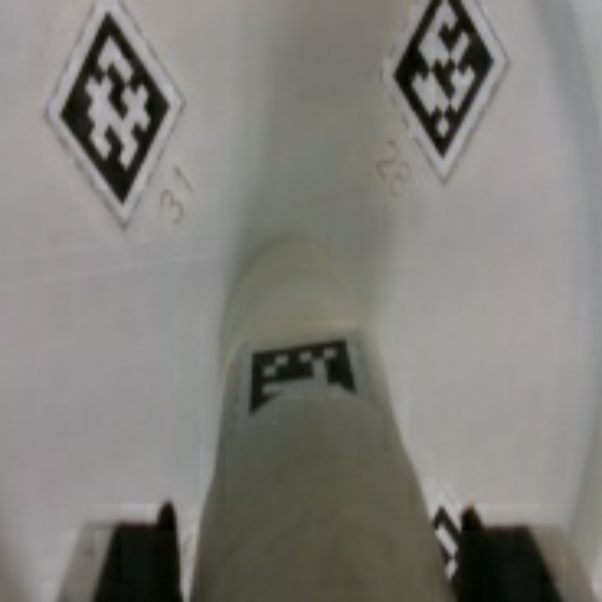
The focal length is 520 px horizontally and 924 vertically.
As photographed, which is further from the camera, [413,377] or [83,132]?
[413,377]

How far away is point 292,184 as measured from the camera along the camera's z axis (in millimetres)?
142

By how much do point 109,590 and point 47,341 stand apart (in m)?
0.084

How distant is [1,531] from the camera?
14.5cm

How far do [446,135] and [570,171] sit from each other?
0.036 meters

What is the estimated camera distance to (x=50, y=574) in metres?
0.149

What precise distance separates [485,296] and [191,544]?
0.315 ft

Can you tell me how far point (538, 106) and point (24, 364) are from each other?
0.147 metres

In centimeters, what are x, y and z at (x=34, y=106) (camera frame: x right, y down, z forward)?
(-6.9, -2.8, 13.1)

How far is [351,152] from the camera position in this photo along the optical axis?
0.468ft

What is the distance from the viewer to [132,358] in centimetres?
14.4

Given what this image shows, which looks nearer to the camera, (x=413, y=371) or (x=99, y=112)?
(x=99, y=112)

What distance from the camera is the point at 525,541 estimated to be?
0.078 meters

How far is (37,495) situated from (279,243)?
80 millimetres

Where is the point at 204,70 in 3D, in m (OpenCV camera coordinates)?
(-0.025, -0.034, 0.135)

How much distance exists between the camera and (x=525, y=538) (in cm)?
7.8

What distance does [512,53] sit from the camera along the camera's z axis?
0.470 feet

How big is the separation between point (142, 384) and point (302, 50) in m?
0.069

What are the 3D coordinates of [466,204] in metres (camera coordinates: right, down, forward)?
(0.047, -0.015, 0.148)

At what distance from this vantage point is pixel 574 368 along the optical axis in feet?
0.521
